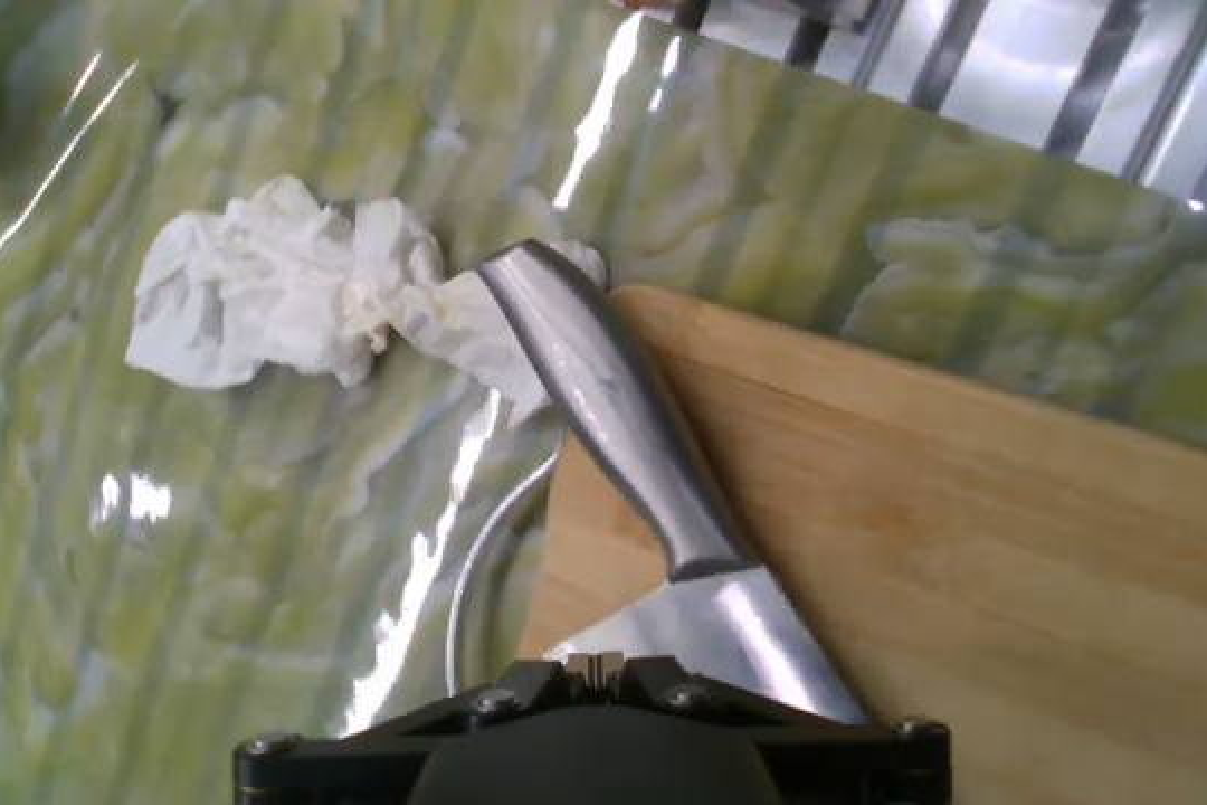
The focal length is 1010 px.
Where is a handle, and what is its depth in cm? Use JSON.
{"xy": [600, 379], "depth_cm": 28.2}
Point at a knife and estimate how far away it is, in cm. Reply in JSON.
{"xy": [716, 618], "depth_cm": 27.3}
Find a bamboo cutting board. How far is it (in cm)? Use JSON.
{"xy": [1047, 569], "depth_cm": 25.8}
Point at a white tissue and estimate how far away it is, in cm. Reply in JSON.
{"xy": [278, 287], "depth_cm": 35.9}
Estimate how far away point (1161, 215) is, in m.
0.265
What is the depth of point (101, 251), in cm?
40.8
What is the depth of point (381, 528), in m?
0.358
